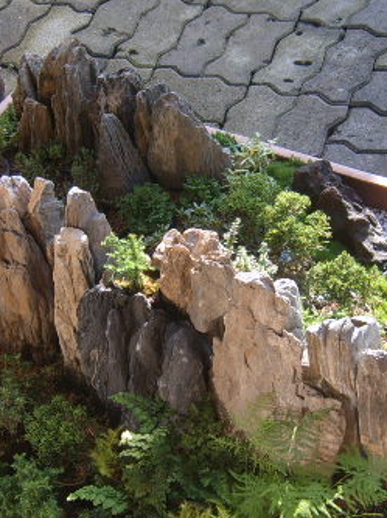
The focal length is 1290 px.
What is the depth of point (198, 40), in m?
2.773
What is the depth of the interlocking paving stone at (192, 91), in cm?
265.6
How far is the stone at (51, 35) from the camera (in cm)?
286.6
